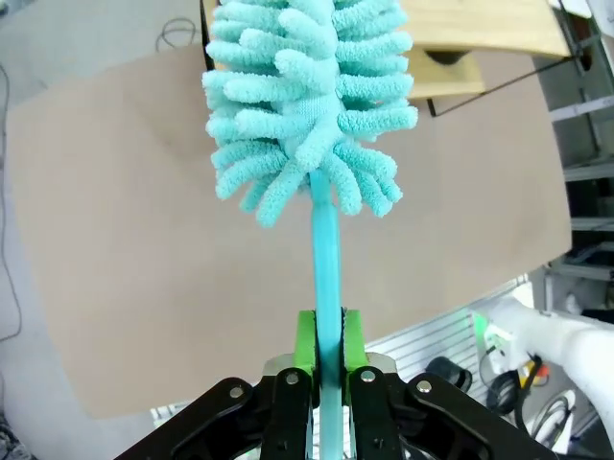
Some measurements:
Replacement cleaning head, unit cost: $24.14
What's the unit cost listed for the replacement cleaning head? $24.14
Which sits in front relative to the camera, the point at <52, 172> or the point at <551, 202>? The closer one is the point at <52, 172>.
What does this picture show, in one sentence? It's a wrist-camera style view of a gripper holding a fluffy teal duster over a plain brown surface.
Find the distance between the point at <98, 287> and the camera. Its depth is about 510 mm.
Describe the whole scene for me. A black gripper with bright green fingertips is holding a fluffy teal duster by its handle. Below it is a large flat brown surface, with a light wooden piece on a thin black frame near the top. Cables, metal framing and a white robot-like arm are visible around the edges.
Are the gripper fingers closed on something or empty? Closed on a handle
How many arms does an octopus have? An octopus has eight arms.
